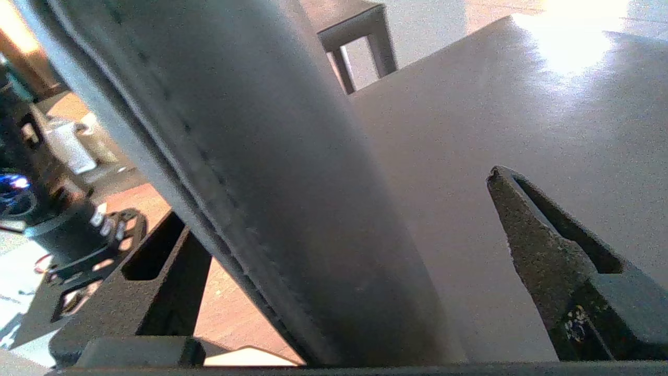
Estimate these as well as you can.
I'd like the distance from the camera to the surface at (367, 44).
Looks like 0.793 m.
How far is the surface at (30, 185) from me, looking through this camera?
About 0.421 m from the camera.
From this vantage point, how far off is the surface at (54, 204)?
Depth: 0.447 m.
